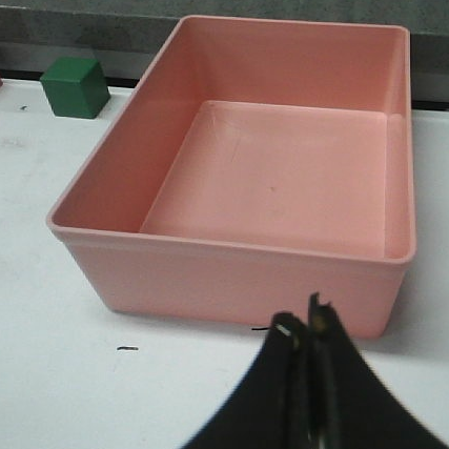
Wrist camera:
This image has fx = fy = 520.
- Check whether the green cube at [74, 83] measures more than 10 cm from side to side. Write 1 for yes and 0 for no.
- 0
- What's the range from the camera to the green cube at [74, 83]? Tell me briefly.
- Around 56.2 cm.
